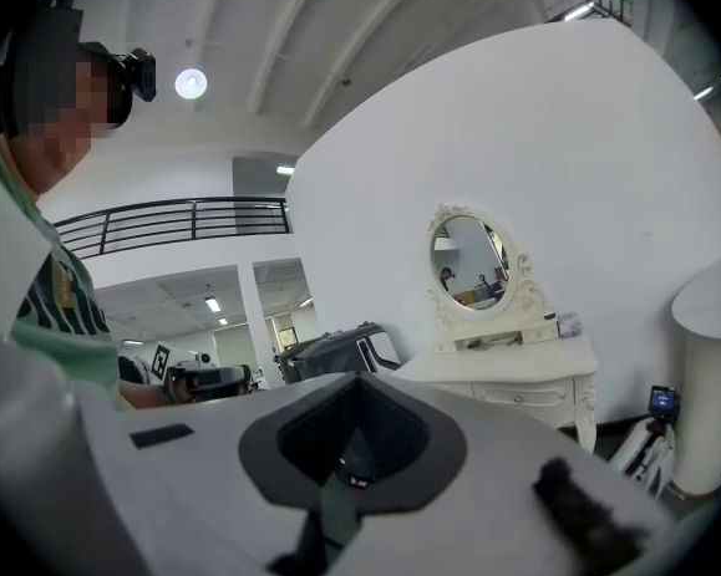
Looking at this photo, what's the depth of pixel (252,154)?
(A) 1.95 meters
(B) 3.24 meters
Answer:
(B) 3.24 meters
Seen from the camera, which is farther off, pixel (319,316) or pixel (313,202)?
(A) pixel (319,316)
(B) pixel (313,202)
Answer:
(A) pixel (319,316)
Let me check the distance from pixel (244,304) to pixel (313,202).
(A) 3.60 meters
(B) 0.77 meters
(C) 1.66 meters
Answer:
(C) 1.66 meters
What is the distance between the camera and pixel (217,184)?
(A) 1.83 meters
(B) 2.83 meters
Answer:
(B) 2.83 meters
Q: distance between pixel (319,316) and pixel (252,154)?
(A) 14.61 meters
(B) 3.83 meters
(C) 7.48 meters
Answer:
(B) 3.83 meters
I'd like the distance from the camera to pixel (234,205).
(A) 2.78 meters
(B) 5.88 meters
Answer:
(A) 2.78 meters
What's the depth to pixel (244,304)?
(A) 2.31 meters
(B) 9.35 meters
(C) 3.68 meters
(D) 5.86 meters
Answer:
(A) 2.31 meters
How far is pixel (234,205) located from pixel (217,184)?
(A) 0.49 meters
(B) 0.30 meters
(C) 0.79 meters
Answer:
(C) 0.79 meters
